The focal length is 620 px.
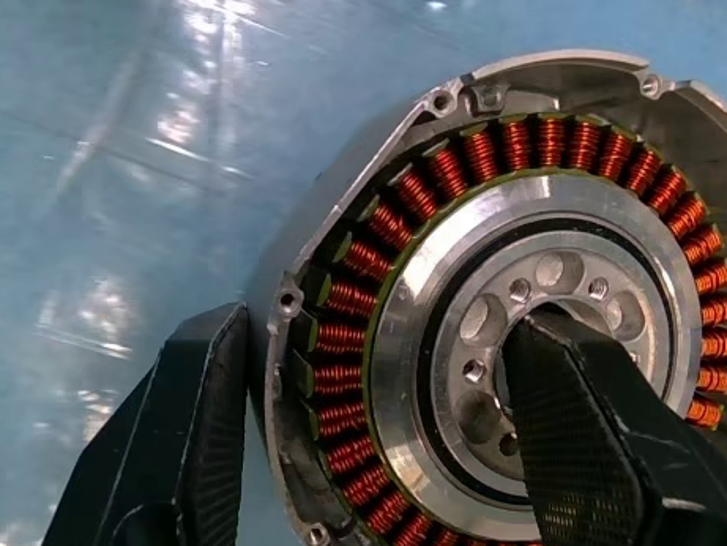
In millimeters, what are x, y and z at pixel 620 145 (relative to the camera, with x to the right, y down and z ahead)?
(41, -20, 103)

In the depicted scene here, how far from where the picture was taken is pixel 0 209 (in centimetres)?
9.6

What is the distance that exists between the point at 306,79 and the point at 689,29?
0.090m

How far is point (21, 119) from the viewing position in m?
0.097

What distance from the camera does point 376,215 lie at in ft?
0.310

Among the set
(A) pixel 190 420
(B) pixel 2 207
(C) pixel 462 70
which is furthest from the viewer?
(C) pixel 462 70

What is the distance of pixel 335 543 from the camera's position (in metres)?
0.098

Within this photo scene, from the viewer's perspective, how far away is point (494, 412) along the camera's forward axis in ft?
0.335

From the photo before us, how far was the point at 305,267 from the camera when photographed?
9.4cm

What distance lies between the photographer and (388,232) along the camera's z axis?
95 mm

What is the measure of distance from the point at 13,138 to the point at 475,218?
75mm

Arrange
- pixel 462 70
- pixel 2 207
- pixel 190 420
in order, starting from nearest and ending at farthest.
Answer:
pixel 190 420 < pixel 2 207 < pixel 462 70

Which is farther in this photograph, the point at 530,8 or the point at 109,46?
the point at 530,8

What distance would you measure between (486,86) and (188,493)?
0.076 m

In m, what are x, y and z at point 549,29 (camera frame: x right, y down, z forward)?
(0.038, -0.050, 0.131)

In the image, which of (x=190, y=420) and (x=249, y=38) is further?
(x=249, y=38)

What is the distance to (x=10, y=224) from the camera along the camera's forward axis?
0.097 meters

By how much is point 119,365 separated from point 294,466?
0.035 m

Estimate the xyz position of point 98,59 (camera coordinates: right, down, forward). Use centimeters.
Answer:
(-4.5, -3.6, 10.1)

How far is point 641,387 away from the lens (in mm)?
77

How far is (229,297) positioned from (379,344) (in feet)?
0.101

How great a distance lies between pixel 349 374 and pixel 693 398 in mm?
65
